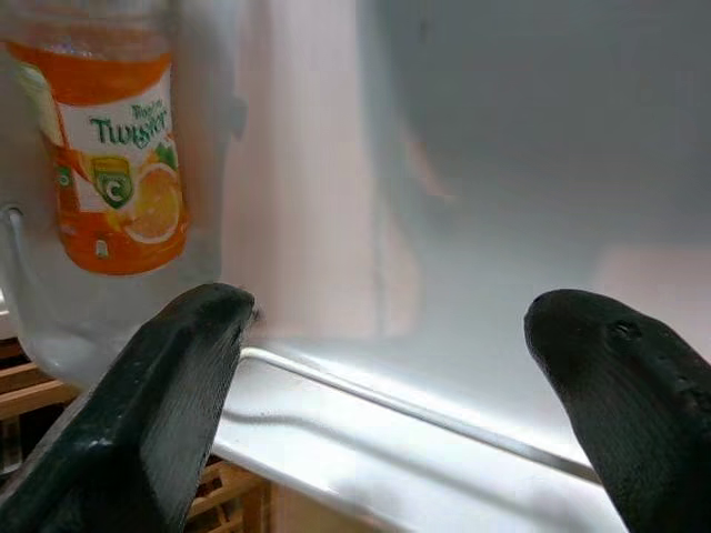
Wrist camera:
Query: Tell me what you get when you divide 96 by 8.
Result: Dividing 96 by 8 gives 12.
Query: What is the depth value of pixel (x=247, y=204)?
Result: 21.0 cm.
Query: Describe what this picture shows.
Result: Two black gripper fingers reach toward a shiny, light grey surface, with a bottle of orange drink at the upper left and wooden slats below.
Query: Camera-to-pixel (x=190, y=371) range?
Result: 7.1 cm.
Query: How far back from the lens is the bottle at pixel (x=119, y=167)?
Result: 17.7 cm.
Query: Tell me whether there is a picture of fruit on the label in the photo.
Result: Yes, the label has a picture of a cut orange on it.
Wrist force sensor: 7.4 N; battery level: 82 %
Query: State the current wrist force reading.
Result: 7.4 N
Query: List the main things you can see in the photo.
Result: Bottle of orange drink, shiny metallic surface, black gripper fingers, wooden slats
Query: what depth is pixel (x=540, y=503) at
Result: 16.0 cm.
